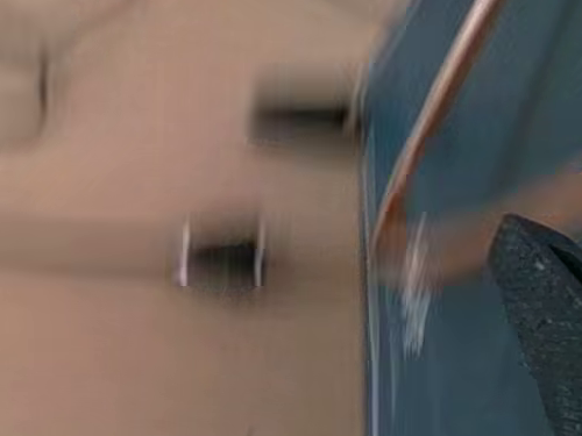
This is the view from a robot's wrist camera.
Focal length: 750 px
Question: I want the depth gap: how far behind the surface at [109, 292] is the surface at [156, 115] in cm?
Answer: 6.4cm

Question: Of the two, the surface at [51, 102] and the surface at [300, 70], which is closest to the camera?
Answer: the surface at [51, 102]

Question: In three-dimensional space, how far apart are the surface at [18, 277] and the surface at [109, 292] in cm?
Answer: 4.3cm

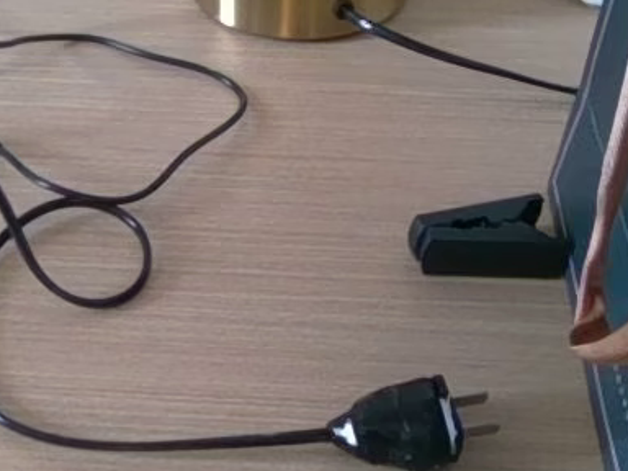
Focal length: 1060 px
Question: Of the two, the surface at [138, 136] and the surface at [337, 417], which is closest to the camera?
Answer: the surface at [337, 417]

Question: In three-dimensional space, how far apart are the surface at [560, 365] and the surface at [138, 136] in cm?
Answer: 21.7cm

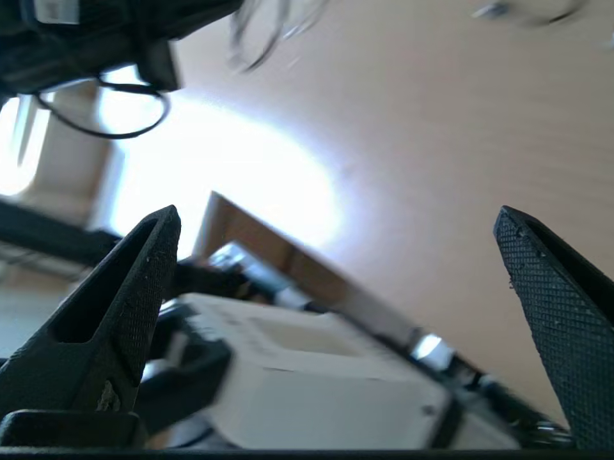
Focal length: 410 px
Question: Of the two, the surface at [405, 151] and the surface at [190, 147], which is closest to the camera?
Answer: the surface at [405, 151]

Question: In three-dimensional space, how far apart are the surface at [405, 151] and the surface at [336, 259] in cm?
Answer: 18.8cm

